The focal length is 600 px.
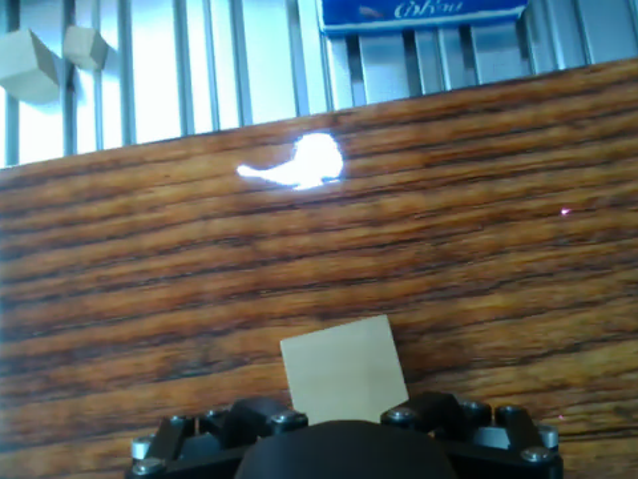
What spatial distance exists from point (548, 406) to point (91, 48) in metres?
0.379

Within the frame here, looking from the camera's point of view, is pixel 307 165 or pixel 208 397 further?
pixel 307 165

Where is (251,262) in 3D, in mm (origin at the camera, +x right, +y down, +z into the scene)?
(-44, 15, 395)

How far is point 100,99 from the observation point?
1.401 feet

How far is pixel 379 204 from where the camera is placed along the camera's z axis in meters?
0.397

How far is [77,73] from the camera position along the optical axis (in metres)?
0.432

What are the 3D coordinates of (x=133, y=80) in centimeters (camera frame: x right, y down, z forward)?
(-12.9, -11.1, 42.8)

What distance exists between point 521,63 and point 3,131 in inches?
14.19

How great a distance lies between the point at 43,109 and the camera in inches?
16.85

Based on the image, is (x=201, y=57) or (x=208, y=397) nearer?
(x=208, y=397)

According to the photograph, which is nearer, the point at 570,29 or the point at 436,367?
the point at 436,367

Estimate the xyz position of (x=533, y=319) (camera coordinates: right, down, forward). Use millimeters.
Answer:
(136, 51, 374)

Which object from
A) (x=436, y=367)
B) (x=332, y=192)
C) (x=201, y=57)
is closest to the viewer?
(x=436, y=367)

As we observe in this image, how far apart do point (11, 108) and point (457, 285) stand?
32.8 centimetres

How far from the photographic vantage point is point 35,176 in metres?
0.417

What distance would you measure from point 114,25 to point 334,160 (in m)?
0.187

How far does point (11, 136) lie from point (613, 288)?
0.413 meters

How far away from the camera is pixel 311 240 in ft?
1.296

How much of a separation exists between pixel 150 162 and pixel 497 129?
0.236 meters

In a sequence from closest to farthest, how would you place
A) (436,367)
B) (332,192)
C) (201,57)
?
(436,367), (332,192), (201,57)

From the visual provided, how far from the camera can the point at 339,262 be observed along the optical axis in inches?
15.39

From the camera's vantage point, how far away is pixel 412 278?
1.263ft

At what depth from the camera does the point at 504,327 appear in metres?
0.375
